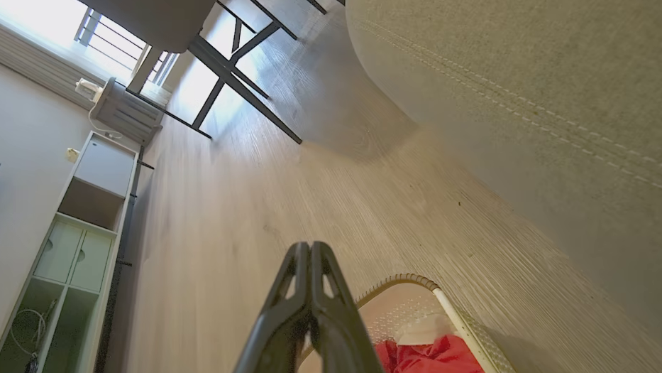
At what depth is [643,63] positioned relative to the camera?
15.7 centimetres

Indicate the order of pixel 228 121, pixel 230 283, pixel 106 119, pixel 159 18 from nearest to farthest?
pixel 159 18
pixel 230 283
pixel 228 121
pixel 106 119

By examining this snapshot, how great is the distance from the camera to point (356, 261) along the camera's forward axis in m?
0.71

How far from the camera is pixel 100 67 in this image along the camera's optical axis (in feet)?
10.51

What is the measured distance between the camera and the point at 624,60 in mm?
163

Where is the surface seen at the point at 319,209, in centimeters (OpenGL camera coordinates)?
(-3.0, -6.0, -87.8)

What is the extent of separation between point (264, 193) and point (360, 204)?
475mm

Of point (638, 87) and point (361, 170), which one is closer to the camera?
point (638, 87)

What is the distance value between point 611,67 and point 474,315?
1.365 ft

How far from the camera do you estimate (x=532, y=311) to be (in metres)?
0.45

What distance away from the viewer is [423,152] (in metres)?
0.70

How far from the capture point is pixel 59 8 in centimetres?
298.0

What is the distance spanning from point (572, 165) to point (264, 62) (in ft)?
5.57

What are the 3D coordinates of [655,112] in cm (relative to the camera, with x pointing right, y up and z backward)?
(14.0, 3.2, -15.5)

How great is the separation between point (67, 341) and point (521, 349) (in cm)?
200.1

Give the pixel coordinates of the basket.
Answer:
(485,359)

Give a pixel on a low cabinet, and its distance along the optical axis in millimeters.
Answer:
[81, 253], 1679 millimeters

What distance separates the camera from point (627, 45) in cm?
16.1

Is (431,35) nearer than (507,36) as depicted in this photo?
No
